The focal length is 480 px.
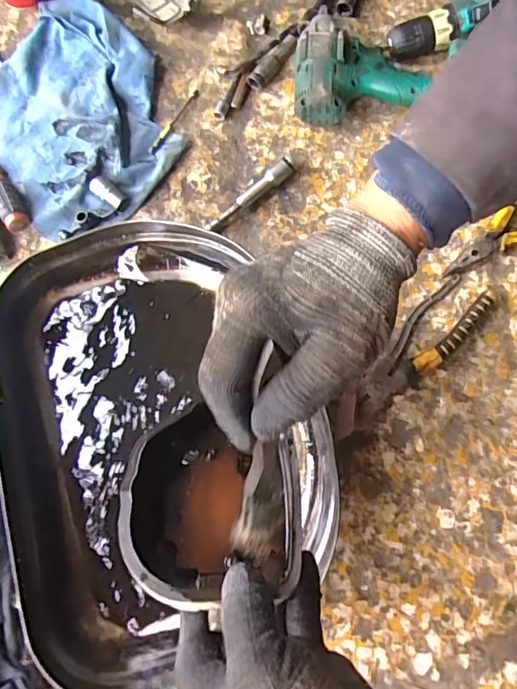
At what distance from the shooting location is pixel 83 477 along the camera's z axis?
47.1 centimetres

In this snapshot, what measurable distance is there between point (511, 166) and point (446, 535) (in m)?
0.347

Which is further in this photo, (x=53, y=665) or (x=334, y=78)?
(x=334, y=78)

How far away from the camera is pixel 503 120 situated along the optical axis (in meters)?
0.211

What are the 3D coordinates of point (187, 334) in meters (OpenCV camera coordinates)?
(-0.070, -0.013, 0.488)

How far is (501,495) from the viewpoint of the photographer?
1.493 feet

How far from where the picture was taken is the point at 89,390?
0.483 metres

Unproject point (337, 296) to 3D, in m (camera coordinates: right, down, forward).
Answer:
(0.036, -0.023, 0.215)

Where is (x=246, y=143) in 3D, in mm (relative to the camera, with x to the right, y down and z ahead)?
(-14, -233, 530)

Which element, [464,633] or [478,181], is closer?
[478,181]

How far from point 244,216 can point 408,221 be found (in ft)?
1.021

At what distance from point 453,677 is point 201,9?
73.9cm

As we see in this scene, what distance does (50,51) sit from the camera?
0.548 metres

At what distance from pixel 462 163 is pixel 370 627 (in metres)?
0.395

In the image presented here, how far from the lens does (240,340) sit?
22.0 cm

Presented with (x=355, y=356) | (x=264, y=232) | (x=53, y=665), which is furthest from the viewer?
(x=264, y=232)

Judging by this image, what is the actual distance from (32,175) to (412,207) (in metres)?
0.457

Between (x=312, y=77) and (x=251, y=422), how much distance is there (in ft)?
1.302

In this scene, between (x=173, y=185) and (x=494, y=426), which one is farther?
(x=173, y=185)

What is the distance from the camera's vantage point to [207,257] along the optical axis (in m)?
0.459

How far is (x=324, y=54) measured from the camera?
1.542 ft

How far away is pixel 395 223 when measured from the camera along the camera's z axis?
0.226m

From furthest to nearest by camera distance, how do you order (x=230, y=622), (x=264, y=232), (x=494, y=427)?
(x=264, y=232) → (x=494, y=427) → (x=230, y=622)
